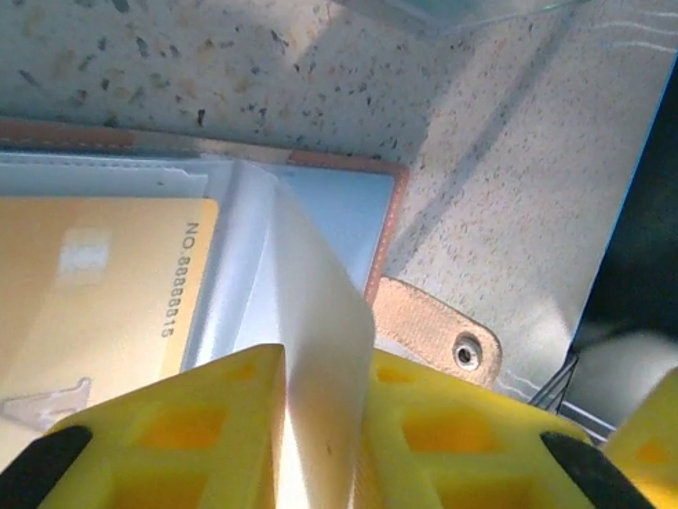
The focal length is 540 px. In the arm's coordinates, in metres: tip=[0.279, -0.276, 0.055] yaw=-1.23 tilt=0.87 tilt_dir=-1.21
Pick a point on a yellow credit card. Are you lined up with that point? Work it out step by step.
Yellow credit card: at (29, 309)
Spot straight below the gripper: (314, 374)
Error right in the image ≈ -0.030 m
Error up in the image ≈ 0.012 m
Image right, in the arm's axes = (cos(yaw), sin(yaw)) = (cos(-1.23), sin(-1.23)) = (0.334, -0.942)
Image up, in the arm's axes = (-sin(yaw), cos(yaw)) = (0.942, 0.334)
Move = error right * image right + error up * image up = -0.030 * (0.334, -0.942) + 0.012 * (0.942, 0.334) = (0.001, 0.032) m
Target = tip + move = (0.279, -0.276) + (0.001, 0.032) = (0.280, -0.244) m
Length of the move = sqrt(0.001^2 + 0.032^2) = 0.032 m
Lined up (within 0.02 m)? 0.032 >= 0.02, so no
